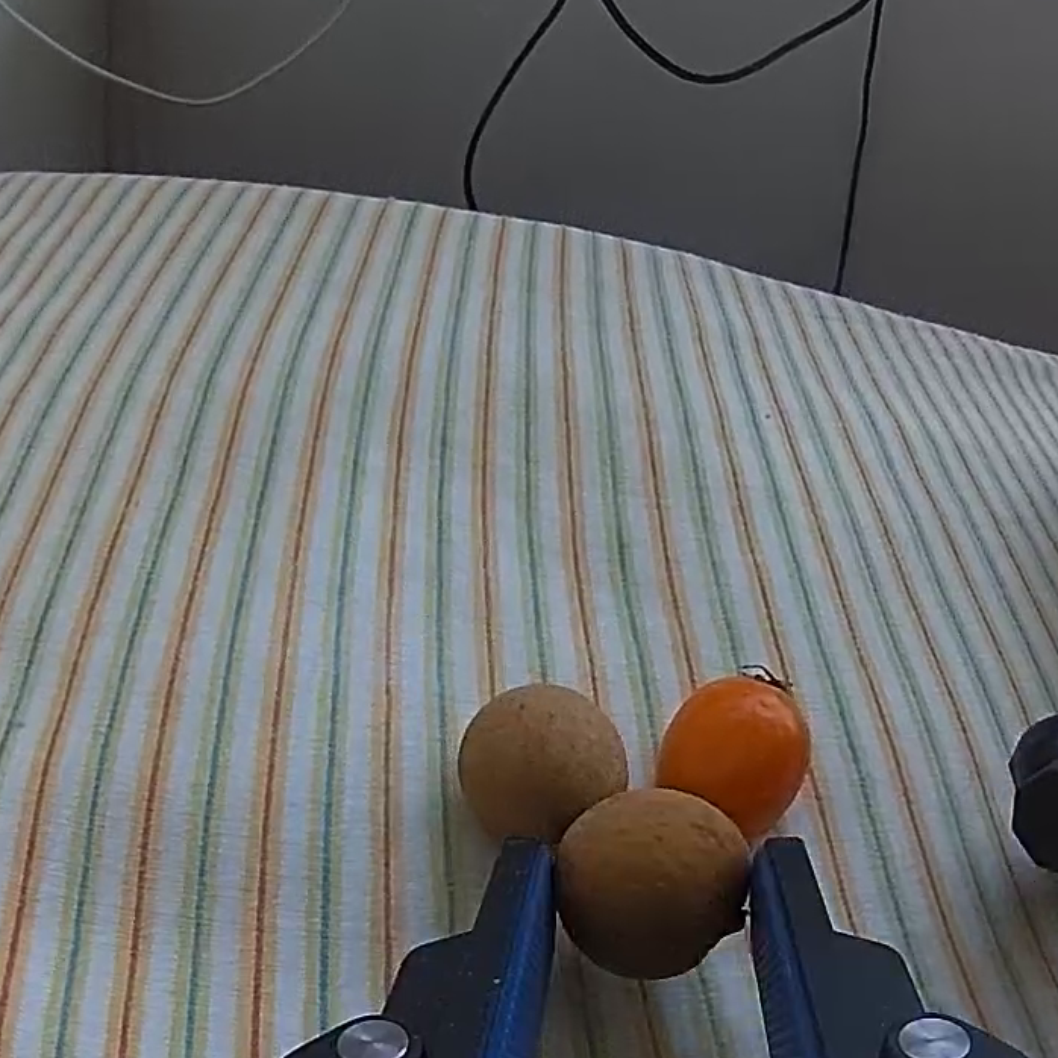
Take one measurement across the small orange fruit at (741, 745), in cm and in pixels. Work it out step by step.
Real size ≈ 2.3 cm
Endpoints: (679, 708), (803, 782)
Apparent size = sqrt((803 - 679)^2 + (782 - 708)^2) = 144 px
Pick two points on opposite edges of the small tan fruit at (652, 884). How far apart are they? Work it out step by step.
Real size ≈ 2.6 cm
Endpoints: (652, 788), (652, 978)
Apparent size = 978 - 788 = 190 px
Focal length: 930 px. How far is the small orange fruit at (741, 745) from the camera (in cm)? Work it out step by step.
Depth = focal length * real size / apparent size = 930 * 2.3 / 144 = 14.9 cm
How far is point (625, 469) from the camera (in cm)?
20.7
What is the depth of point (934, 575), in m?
0.213
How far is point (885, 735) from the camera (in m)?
0.176
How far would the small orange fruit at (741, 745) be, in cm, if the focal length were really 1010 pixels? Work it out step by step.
Depth = focal length * real size / apparent size = 1010 * 2.3 / 144 = 16.1 cm
